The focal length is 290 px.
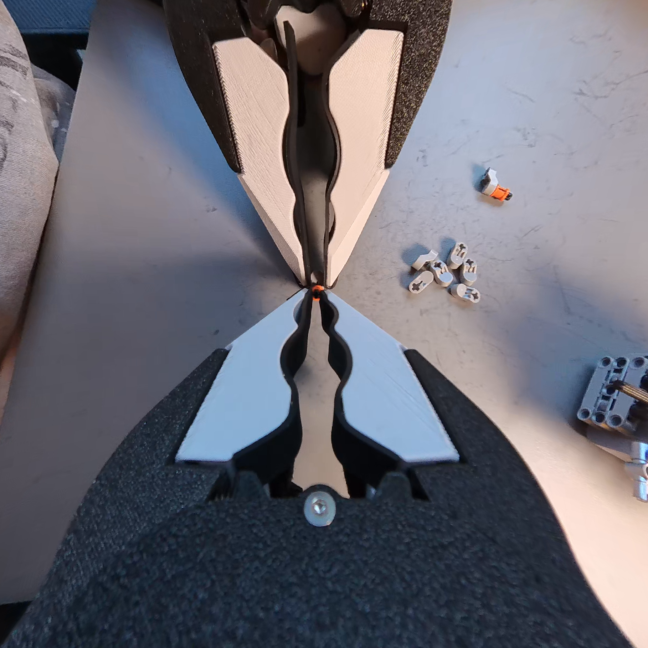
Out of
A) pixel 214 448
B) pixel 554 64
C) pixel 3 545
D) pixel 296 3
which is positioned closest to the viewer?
pixel 214 448

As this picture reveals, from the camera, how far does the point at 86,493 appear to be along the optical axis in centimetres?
14.8

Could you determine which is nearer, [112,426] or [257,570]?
[257,570]

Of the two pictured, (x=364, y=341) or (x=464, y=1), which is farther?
(x=464, y=1)

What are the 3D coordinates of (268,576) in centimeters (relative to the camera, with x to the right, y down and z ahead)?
(-0.8, 3.8, 4.4)

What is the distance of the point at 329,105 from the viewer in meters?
0.106

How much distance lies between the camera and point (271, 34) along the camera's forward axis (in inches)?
4.25

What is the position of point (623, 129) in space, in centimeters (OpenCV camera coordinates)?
(19.4, -12.6, 19.0)

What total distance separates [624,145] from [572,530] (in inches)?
9.35

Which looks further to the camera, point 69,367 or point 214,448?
point 69,367

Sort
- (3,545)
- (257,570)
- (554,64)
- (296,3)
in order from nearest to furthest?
(257,570) < (296,3) < (3,545) < (554,64)

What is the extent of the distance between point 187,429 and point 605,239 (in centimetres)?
24.8

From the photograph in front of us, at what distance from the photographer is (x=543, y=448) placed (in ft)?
0.541

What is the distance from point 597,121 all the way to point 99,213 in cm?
31.5

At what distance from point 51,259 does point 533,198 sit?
0.288 meters

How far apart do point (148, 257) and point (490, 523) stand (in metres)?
0.187

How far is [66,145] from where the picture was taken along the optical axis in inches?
6.56

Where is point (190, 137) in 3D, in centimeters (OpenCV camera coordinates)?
(-8.0, -11.2, 17.2)

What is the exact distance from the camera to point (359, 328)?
10.8 cm

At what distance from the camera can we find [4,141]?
0.471ft

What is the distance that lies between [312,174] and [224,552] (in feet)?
0.594

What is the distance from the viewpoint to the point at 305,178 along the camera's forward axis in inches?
6.84

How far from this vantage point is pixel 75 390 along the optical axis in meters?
0.153
